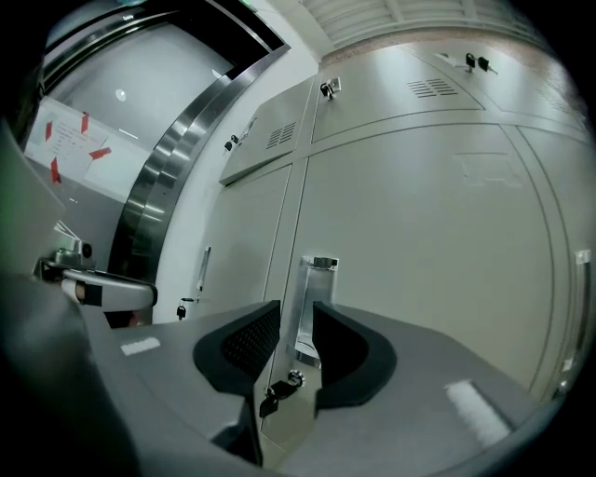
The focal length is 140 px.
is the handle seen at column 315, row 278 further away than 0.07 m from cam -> yep
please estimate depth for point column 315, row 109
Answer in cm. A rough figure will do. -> 24 cm
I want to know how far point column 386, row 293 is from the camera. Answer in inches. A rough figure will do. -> 4 in
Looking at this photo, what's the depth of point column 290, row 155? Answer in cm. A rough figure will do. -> 23 cm
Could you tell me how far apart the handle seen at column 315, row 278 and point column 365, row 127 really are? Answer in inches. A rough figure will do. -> 8 in
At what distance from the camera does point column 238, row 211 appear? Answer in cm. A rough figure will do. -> 27 cm
